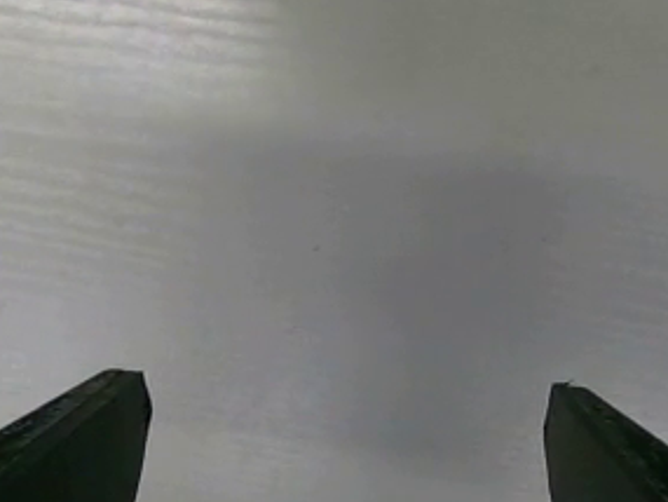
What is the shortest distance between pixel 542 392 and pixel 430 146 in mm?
81

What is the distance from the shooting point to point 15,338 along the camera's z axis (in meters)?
0.262

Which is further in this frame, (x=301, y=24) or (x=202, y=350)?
(x=202, y=350)

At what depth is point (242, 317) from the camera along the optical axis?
0.262 m

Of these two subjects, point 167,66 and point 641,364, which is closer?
point 167,66

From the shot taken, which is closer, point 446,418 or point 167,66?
point 167,66

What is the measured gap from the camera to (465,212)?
0.256 meters

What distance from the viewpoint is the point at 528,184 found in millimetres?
254

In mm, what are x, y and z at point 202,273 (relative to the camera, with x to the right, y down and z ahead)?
(-36, 6, 258)

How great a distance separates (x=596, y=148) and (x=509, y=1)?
47 millimetres

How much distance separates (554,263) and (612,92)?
50 mm

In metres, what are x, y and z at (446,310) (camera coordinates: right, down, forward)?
(0.032, 0.017, 0.263)

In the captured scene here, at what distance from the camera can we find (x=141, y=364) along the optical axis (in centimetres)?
26.4

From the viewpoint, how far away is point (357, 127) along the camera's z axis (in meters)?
0.249

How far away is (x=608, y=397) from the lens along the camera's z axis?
10.65 inches

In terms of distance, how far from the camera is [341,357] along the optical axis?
26.5cm

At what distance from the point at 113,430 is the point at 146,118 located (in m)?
0.130

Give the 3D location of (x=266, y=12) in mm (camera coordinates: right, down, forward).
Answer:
(-17, -61, 242)

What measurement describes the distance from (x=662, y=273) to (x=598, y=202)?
2.9cm

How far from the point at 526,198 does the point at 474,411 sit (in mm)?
65

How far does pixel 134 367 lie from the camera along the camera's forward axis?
26.5 cm
